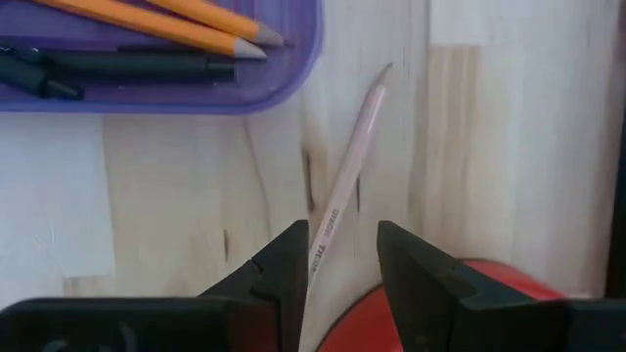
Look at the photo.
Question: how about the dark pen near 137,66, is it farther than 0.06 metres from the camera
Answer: yes

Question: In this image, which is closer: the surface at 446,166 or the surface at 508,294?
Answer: the surface at 508,294

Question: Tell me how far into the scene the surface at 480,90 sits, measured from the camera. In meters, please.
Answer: roughly 0.138 metres

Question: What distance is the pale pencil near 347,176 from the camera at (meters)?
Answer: roughly 0.136 metres

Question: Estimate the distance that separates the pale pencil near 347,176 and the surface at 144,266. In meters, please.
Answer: roughly 0.093 metres

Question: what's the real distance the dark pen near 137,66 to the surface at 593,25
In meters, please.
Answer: roughly 0.192 metres

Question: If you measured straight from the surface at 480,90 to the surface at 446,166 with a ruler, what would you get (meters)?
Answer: roughly 0.036 metres

